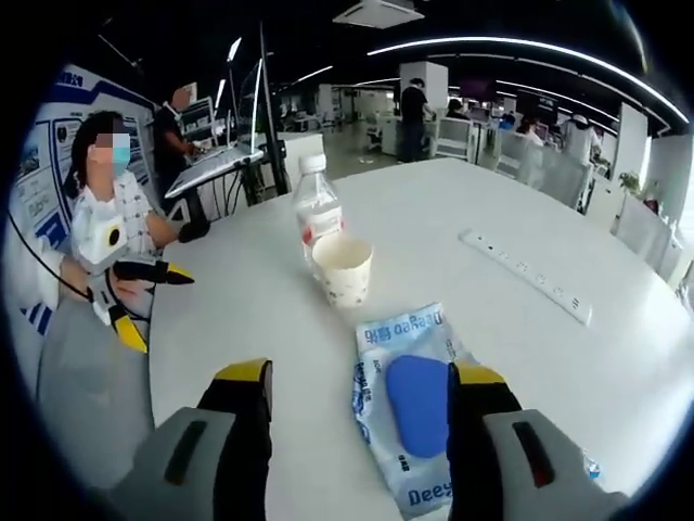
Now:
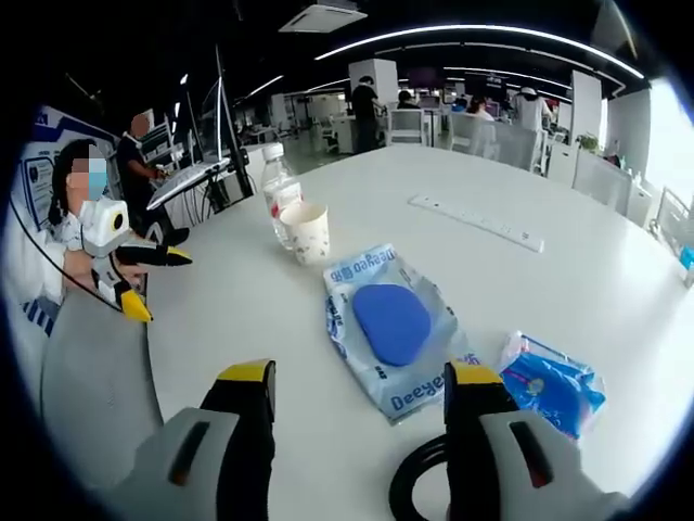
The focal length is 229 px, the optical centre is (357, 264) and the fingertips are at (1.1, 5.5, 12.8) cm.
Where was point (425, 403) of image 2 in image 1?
[443, 503]
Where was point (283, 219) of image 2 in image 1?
[316, 256]
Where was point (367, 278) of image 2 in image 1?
[406, 343]
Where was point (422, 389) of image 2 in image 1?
[443, 488]
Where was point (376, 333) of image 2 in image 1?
[407, 417]
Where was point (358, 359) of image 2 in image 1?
[382, 447]
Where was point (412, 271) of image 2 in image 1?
[459, 344]
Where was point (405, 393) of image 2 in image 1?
[424, 488]
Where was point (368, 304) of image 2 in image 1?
[403, 380]
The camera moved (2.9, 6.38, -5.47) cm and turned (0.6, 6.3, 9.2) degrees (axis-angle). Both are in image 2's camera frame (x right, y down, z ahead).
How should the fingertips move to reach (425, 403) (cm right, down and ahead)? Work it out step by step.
Same point in image 1: (443, 503)
Lens distortion: too large to triangulate
Depth by eye ≈ 15.4 cm
Right of the camera ≈ 5.5 cm
Down from the camera ≈ 11.2 cm
From the fingertips = (right, down, depth) - fingertips = (5.5, 11.2, 15.4) - (1.1, 5.5, 12.8) = (4.4, 5.7, 2.6) cm
Between the fingers? no
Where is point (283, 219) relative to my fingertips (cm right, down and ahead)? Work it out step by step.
Same point in image 1: (316, 256)
Lens distortion: small
Corrected for the turn = (316, 256) rotated by (-0.6, -6.3, -9.2) degrees = (289, 267)
Parallax in y = 267 - 219 = 48 px
Pixels from centre = 267 - 264 = 3 px
Depth = (focal length · move down - pixels from centre · move ahead) / parallax = (229 · 6.38 - 3 · (-5.47)) / 48 = (1461.02 - (-16.41)) / 48 = 1477.43 / 48 = 30.8 cm
Right of the camera ≈ -10.5 cm
Down from the camera ≈ -6.3 cm
From the fingertips = (right, down, depth) - fingertips = (-10.5, -6.3, 30.8) - (1.1, 5.5, 12.8) = (-11.6, -11.8, 18.0) cm
Between the fingers? no
